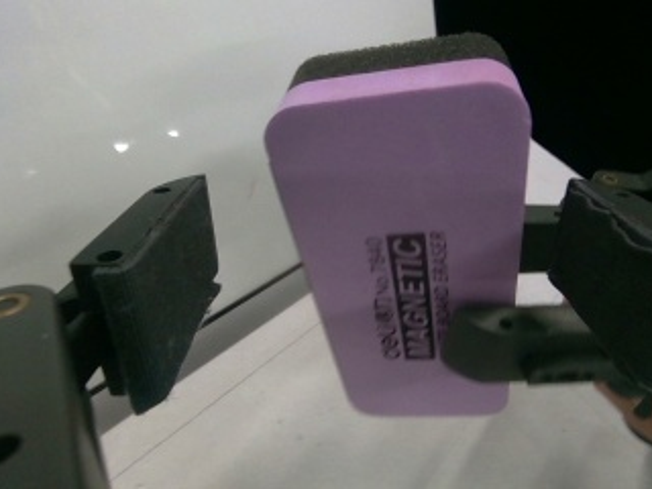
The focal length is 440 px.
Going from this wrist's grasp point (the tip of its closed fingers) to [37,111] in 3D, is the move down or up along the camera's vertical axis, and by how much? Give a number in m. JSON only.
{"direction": "up", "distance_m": 0.037}

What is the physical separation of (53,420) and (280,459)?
15.9 centimetres

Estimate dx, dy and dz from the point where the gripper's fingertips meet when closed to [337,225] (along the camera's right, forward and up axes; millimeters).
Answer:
(-10, -11, 0)

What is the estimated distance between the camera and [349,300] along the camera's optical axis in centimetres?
10.8

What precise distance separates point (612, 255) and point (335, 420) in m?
0.163

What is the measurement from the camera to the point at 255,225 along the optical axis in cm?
20.5

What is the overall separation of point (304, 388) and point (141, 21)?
0.552ft

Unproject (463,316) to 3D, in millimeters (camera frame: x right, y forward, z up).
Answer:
(32, 100, -17)

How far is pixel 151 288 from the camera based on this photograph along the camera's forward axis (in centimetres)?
7.6

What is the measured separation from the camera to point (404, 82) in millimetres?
81

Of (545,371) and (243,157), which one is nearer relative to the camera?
(545,371)

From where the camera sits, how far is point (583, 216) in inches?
3.44

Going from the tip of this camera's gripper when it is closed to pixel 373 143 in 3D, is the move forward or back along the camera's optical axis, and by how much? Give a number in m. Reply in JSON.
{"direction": "back", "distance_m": 0.022}

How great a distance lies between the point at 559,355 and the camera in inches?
4.08

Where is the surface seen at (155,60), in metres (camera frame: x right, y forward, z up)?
(-0.062, 0.166, 0.068)

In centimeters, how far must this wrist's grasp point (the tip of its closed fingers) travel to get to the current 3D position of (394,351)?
3.7

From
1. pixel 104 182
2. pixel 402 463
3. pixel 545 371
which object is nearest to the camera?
pixel 545 371

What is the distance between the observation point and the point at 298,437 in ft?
0.661

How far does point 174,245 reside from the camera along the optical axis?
85 millimetres

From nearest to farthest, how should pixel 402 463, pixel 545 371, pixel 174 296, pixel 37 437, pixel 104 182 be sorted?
pixel 37 437 < pixel 174 296 < pixel 545 371 < pixel 104 182 < pixel 402 463

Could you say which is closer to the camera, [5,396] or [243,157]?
[5,396]

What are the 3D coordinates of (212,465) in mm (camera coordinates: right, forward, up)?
(-46, 185, -91)

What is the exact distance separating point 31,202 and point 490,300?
14.1cm

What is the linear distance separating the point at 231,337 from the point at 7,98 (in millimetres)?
131

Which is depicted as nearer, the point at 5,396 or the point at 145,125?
the point at 5,396

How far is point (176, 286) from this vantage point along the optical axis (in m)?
0.084

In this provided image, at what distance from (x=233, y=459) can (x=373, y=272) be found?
130 millimetres
